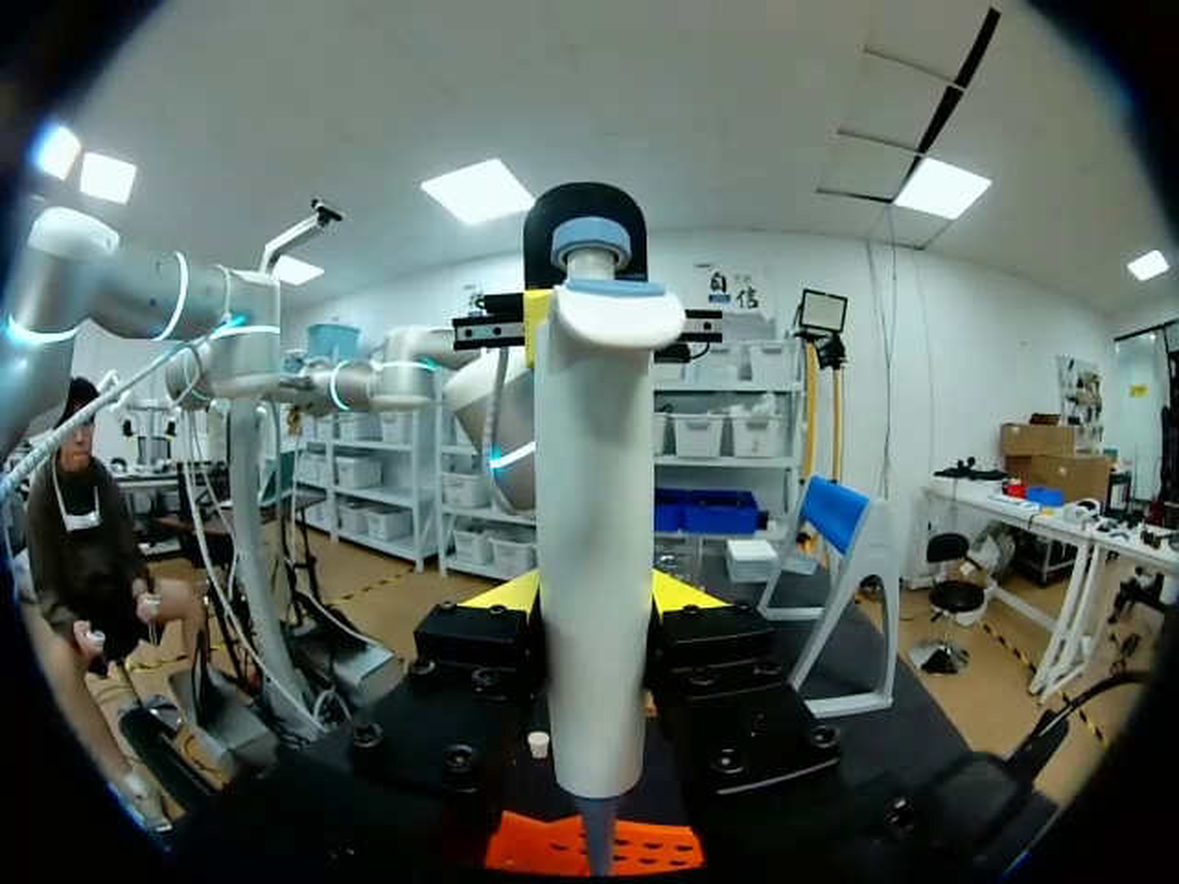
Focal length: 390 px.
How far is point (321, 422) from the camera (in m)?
3.06
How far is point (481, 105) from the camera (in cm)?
134.3
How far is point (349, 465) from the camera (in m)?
2.85
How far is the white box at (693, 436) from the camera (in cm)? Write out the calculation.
Real size ≈ 25.1 cm
Edges: (675, 436), (721, 436)
Size in the image = 721 - 675 = 46 px
Depth = focal length · real size / size in the image = 390 · 25.1 / 46 = 212.8 cm
